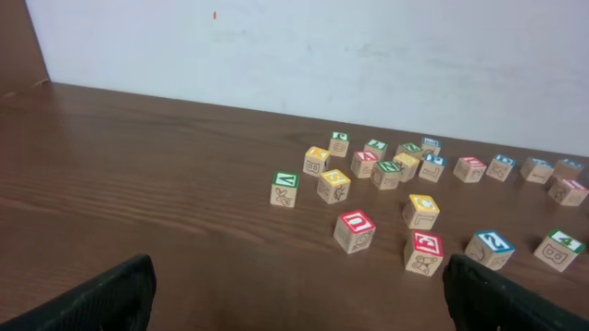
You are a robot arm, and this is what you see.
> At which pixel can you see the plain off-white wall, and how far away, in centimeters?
(369, 55), 55 cm
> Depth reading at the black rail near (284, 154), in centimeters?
Not in this picture.
